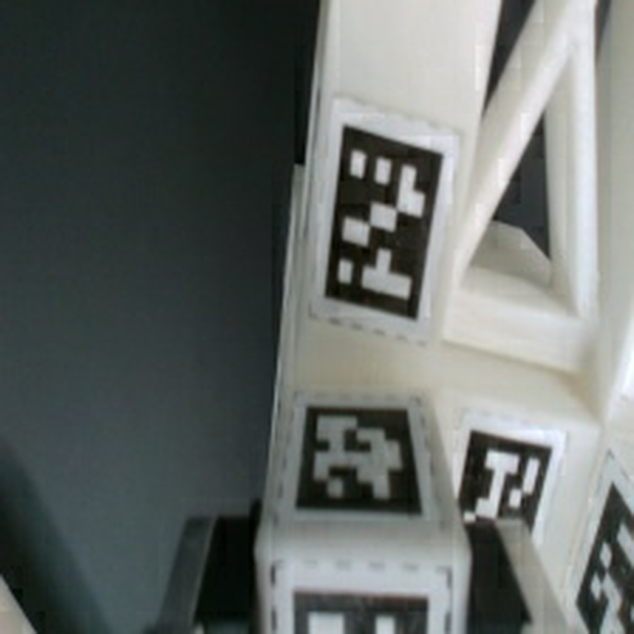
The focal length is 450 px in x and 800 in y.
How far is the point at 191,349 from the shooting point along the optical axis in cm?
20.1

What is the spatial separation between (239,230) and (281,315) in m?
0.029

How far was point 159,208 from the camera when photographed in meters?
0.186

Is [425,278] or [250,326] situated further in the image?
[250,326]

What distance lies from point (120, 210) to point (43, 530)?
10.3cm

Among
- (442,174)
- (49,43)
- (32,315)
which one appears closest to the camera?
(442,174)

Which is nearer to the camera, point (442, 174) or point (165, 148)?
point (442, 174)

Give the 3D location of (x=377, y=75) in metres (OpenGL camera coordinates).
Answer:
(0.012, 0.028, -0.094)

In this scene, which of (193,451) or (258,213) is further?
(193,451)

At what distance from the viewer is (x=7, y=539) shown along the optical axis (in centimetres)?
21.7

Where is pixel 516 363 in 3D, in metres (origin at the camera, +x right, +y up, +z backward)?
(0.048, -0.007, -0.110)

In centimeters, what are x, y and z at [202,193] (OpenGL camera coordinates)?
(-5.0, 2.8, -18.6)

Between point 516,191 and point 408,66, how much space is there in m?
0.115

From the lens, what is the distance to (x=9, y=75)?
0.562ft

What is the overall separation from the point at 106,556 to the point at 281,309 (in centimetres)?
11.5

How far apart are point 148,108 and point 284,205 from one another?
0.057 metres

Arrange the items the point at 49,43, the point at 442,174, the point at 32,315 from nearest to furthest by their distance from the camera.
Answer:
the point at 442,174, the point at 49,43, the point at 32,315

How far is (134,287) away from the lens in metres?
0.193

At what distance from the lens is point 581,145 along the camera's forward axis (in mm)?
116

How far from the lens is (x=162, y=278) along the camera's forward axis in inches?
7.60

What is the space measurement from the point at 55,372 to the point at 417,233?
171 mm

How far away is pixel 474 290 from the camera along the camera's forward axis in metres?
0.114

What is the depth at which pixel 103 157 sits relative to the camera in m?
0.180
